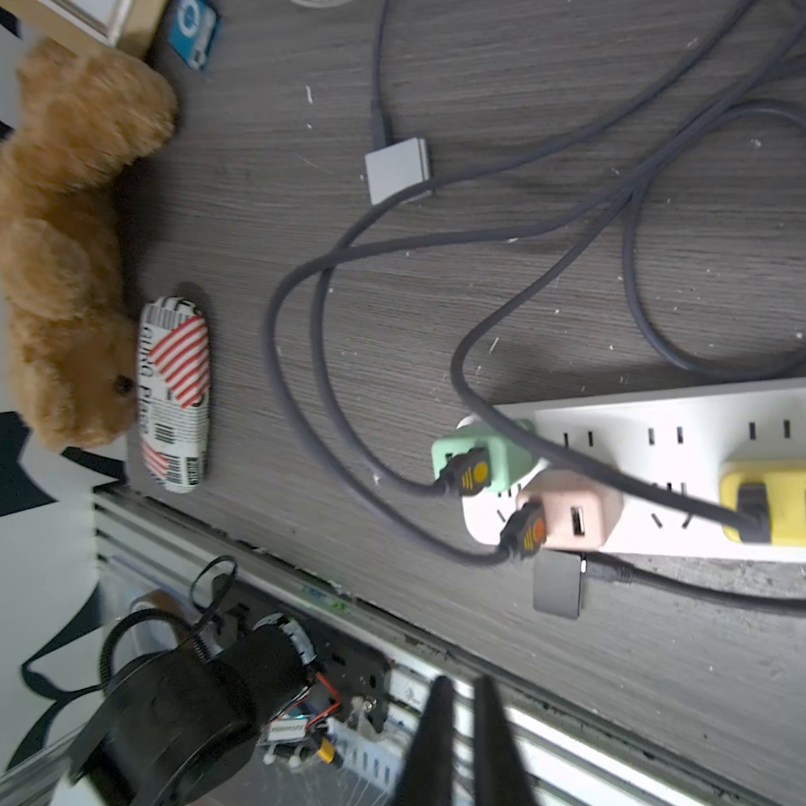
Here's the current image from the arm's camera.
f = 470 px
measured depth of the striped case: 40 cm.
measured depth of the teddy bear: 35 cm.
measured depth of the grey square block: 28 cm.
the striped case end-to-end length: 16 cm.
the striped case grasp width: 6 cm.
